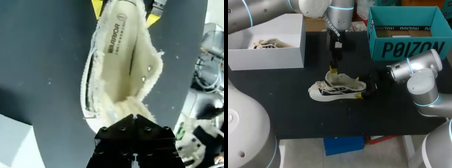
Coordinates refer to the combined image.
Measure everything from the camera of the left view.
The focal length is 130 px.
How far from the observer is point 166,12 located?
22.5 cm

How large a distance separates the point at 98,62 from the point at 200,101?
0.99 meters

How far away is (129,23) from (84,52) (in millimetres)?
100

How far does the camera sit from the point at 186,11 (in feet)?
0.75

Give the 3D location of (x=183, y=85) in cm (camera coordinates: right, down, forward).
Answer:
(17.6, 0.7, 28.8)

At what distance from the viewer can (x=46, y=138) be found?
0.923ft

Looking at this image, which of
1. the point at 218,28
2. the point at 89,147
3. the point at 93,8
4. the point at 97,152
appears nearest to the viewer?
the point at 97,152

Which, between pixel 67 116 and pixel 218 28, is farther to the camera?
pixel 218 28

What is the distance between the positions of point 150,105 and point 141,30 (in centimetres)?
17.2

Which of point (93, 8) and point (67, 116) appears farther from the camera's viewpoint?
point (67, 116)

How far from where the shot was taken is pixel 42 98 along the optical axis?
0.822ft

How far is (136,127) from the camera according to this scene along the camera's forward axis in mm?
91

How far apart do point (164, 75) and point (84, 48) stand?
0.18m

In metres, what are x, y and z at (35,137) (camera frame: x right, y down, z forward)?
(-0.206, 0.144, 0.278)

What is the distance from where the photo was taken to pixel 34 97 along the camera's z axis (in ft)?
0.81

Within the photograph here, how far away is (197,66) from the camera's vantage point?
2.998 ft

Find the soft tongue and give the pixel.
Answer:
(122, 102)

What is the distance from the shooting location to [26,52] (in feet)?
0.71
